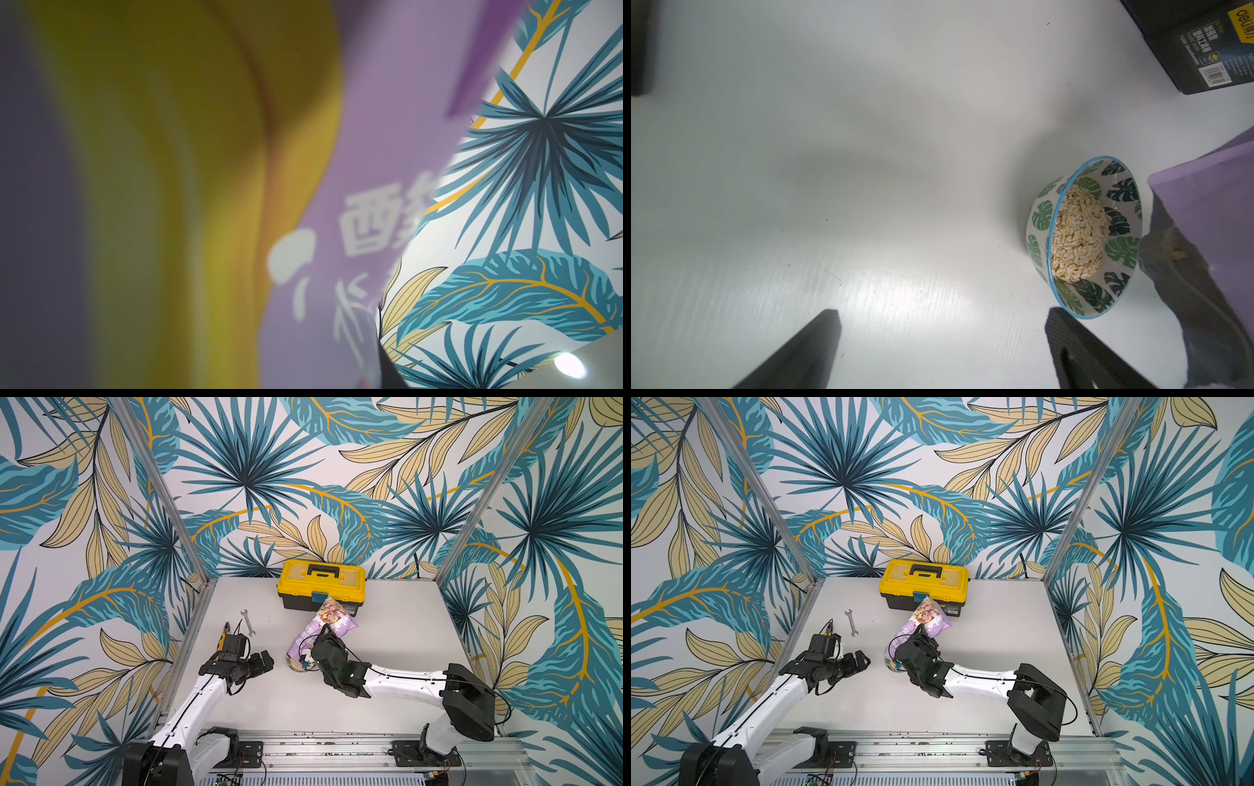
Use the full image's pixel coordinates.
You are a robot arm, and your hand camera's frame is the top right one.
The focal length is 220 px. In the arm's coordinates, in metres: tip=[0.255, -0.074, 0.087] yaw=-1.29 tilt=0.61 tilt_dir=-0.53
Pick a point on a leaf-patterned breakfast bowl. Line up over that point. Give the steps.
Leaf-patterned breakfast bowl: pixel (1039, 215)
Spot straight below the gripper: (897, 260)
Offset right in the picture ~ 0.102 m
Offset up in the picture ~ 0.029 m
Picture right, in the arm's axes = (cos(yaw), sin(yaw)) = (cos(-1.29), sin(-1.29)) = (0.277, -0.961)
Picture up, in the arm's axes = (-sin(yaw), cos(yaw)) = (0.961, 0.277)
Move = offset right * picture right + offset up * picture up = 0.102 * (0.277, -0.961) + 0.029 * (0.961, 0.277) = (0.056, -0.090) m
New position = tip + move = (0.255, -0.074) + (0.056, -0.090) = (0.311, -0.164) m
Length of the move = sqrt(0.056**2 + (-0.090)**2) = 0.106 m
Lined up to begin with (within 0.02 m)? 0.106 >= 0.02, so no
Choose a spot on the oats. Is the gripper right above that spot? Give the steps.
Oats: pixel (1076, 235)
Spot straight below the gripper: (897, 260)
Offset right in the picture ~ 0.154 m
Offset up in the picture ~ 0.008 m
Picture right, in the arm's axes = (cos(yaw), sin(yaw)) = (cos(-1.29), sin(-1.29)) = (0.277, -0.961)
Picture up, in the arm's axes = (-sin(yaw), cos(yaw)) = (0.961, 0.277)
Move = offset right * picture right + offset up * picture up = 0.154 * (0.277, -0.961) + 0.008 * (0.961, 0.277) = (0.050, -0.146) m
New position = tip + move = (0.255, -0.074) + (0.050, -0.146) = (0.305, -0.220) m
Length of the move = sqrt(0.050**2 + (-0.146)**2) = 0.154 m
Lined up (within 0.02 m)? 0.154 >= 0.02, so no
